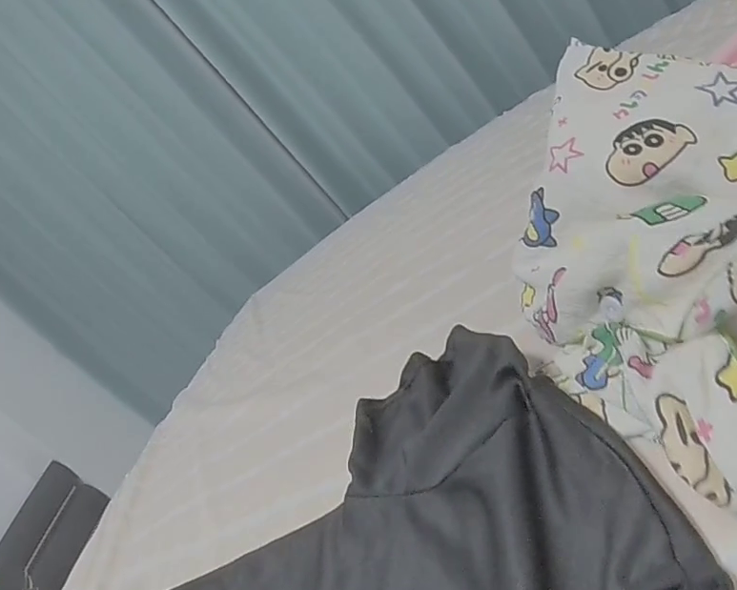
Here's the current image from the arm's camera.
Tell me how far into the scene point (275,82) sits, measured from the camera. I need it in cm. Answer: The camera is 155.6 centimeters from point (275,82).
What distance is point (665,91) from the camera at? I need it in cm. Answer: Around 26.5 centimeters.
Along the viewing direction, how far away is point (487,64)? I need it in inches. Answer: It's roughly 54.6 inches from the lens.
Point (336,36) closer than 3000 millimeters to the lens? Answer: Yes.
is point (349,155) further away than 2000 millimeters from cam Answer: No.
